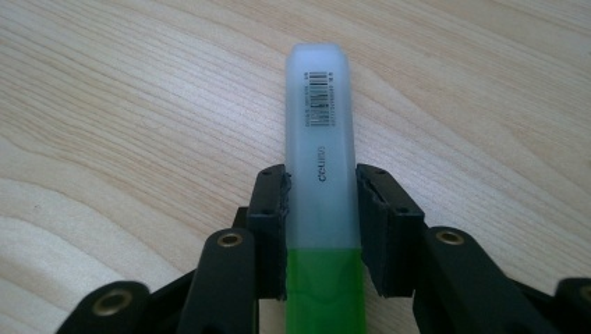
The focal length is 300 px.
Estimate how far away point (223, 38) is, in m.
0.140
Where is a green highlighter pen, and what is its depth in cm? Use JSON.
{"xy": [325, 311], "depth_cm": 7.3}
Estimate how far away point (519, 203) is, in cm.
11.5
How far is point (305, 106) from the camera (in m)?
0.111
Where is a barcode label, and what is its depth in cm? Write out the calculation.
Location: (318, 88)
Edge pixels: (305, 99), (333, 99)
Apparent size = 333 - 305 = 28 px
Physical size ~ 1.0 cm
Distance from the camera = focal length * physical size / apparent size = 300 * 1.0 / 28 = 10.7 cm
